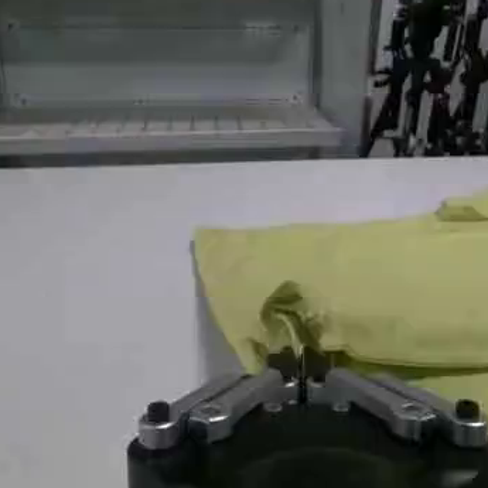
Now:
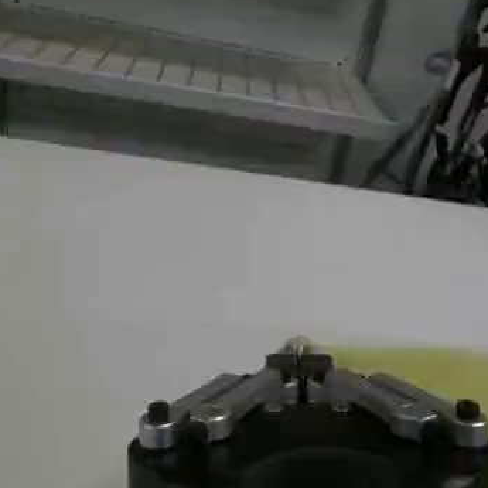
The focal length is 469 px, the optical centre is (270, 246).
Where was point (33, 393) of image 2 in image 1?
[68, 270]
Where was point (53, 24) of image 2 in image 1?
[54, 112]
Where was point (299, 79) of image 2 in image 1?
[260, 115]
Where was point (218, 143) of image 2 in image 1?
hidden
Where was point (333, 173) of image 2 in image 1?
hidden
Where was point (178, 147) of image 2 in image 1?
hidden
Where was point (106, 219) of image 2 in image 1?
[106, 198]
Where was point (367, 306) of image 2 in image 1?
[290, 214]
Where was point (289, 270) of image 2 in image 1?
[235, 205]
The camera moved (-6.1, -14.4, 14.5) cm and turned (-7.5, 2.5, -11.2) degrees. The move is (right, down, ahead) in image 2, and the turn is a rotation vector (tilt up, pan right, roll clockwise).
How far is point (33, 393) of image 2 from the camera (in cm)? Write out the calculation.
In image 1: (68, 270)
Lens distortion: small
Without the rotation = (68, 270) rotated by (7.5, -2.5, 11.2) degrees = (47, 166)
Shift in y = 166 - 393 = -227 px
Pixels from centre = 166 - 246 = -80 px
Depth = (focal length * move down - pixels from centre * move ahead) / shift = (469 * (-14.4) - (-80) * 14.5) / (-227) = (-6753.6 - (-1160)) / (-227) = -5593.6 / (-227) = 24.6 cm
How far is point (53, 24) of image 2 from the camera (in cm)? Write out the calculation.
In image 1: (54, 112)
Lens distortion: small
Without the rotation = (54, 112) rotated by (7.5, -2.5, 11.2) degrees = (55, -6)
Shift in y = -6 - 24 = -30 px
Pixels from centre = -6 - 246 = -252 px
Depth = (focal length * move down - pixels from centre * move ahead) / shift = (469 * (-14.4) - (-252) * 14.5) / (-30) = (-6753.6 - (-3654)) / (-30) = -3099.6 / (-30) = 103.3 cm
